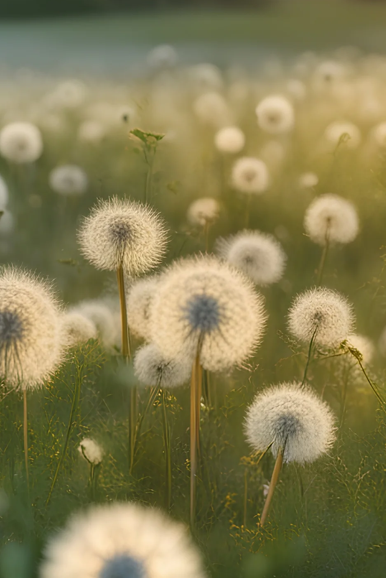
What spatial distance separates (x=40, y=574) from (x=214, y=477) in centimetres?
118

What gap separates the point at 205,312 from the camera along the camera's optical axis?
2.17m

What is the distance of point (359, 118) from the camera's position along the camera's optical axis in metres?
7.02

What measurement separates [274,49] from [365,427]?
12.3 meters

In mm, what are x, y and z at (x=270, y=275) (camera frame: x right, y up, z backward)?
(313, 56, -3640)

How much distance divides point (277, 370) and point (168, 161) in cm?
307

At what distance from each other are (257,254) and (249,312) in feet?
4.72

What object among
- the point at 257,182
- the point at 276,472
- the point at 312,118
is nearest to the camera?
the point at 276,472

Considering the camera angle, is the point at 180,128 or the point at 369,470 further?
the point at 180,128

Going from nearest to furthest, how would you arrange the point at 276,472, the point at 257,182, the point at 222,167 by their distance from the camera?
1. the point at 276,472
2. the point at 257,182
3. the point at 222,167

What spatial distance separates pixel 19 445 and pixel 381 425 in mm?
1111

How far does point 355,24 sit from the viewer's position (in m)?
16.9

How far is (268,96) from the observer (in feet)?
26.2

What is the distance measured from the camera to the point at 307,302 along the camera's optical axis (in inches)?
118

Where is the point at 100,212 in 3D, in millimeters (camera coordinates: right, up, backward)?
(-282, 234, -2740)

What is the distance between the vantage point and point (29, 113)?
802cm

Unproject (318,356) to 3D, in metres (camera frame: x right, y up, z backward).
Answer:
(0.42, -0.22, -3.02)

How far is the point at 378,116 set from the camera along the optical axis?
6.83m

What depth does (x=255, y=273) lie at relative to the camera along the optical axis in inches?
143

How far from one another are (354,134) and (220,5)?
16.8m

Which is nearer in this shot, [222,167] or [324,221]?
[324,221]

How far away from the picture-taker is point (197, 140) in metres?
6.72
